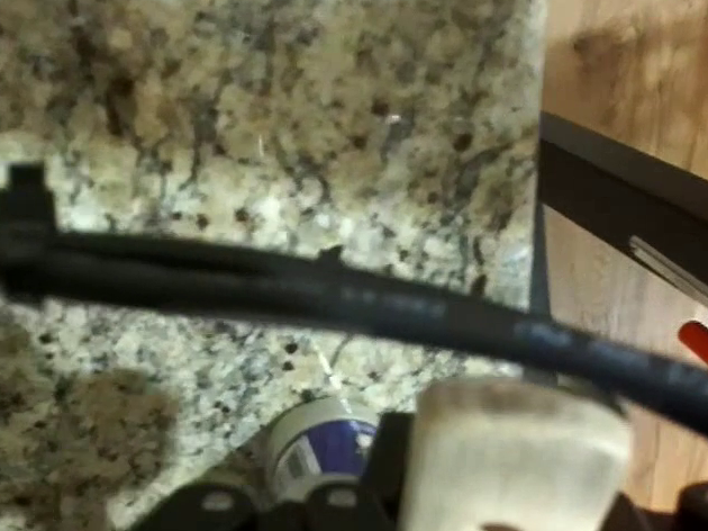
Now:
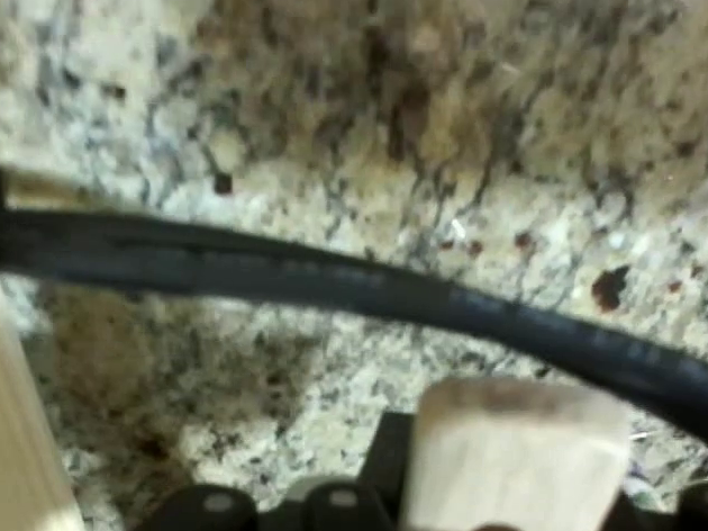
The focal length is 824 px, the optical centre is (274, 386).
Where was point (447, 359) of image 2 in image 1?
[200, 328]
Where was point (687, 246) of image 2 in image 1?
[387, 231]
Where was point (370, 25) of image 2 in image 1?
[75, 25]
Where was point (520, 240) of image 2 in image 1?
[239, 215]
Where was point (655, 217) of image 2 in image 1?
[352, 202]
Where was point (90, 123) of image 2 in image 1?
out of view
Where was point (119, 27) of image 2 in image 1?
out of view
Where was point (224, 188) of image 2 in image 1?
out of view
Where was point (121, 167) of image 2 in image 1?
out of view
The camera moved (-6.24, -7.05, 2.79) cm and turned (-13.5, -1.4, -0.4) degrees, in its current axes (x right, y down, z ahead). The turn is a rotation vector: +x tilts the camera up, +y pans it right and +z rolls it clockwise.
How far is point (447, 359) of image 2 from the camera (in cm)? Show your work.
Same point in image 1: (200, 328)
Lens distortion: small
Corrected for the turn = (200, 328) rotated by (13.5, 1.4, 0.4) degrees = (219, 126)
Shift in y = 126 - 359 = -233 px
Pixels from centre = 126 - 386 = -260 px
Depth = (focal length * move down - pixels from centre * move ahead) / shift = (824 * (-7.05) - (-260) * 2.79) / (-233) = (-5809.2 - (-725.4)) / (-233) = -5083.8 / (-233) = 21.8 cm
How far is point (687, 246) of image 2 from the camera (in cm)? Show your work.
Same point in image 1: (387, 231)
Lens distortion: small
Corrected for the turn = (387, 231) rotated by (13.5, 1.4, 0.4) degrees = (419, 16)
Shift in x = 419 - 687 = -268 px
Pixels from centre = 419 - 274 = 145 px
Depth = (focal length * move right - pixels from centre * move ahead) / shift = (824 * (-6.24) - 145 * 2.79) / (-268) = (-5141.76 - 404.55) / (-268) = -5546.31 / (-268) = 20.7 cm
